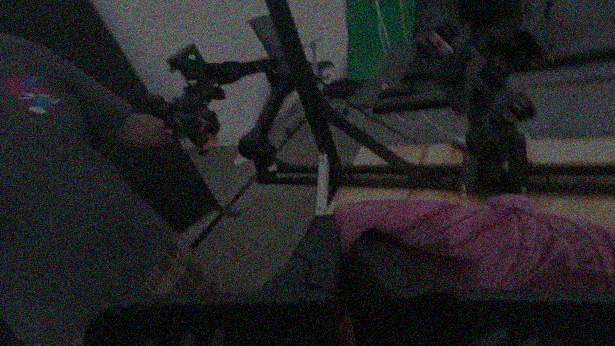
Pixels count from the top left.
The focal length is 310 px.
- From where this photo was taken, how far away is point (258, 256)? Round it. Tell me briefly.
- The scene depth at point (258, 256) is 2.2 m.
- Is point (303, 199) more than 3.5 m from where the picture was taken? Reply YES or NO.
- NO
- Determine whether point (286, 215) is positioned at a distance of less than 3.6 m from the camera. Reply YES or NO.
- YES
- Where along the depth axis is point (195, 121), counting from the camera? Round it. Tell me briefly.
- The picture puts point (195, 121) at a depth of 0.8 m.
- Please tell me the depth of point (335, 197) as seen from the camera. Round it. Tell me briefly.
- Point (335, 197) lies at roughly 0.8 m from the camera.
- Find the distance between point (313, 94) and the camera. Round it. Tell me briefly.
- The z-distance from the camera to point (313, 94) is 0.7 m.
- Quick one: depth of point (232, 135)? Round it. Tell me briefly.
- In camera coordinates, point (232, 135) has a depth of 3.9 m.
